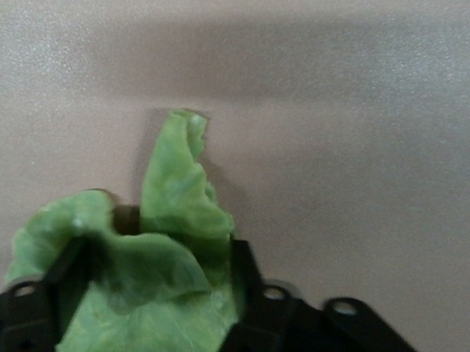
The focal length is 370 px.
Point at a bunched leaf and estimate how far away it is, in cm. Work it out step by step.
Location: (160, 228)
Endpoints: (14, 237), (233, 230)
Size in pixels = √((233 − 14)² + (237 − 230)²) = 219 px
Real size ≈ 8.6 cm
Distance = focal length × real size ÷ size in pixels = 370 × 8.6 ÷ 219 = 14.5 cm
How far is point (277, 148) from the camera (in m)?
0.150
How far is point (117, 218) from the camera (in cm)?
15.5
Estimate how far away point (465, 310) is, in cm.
16.4
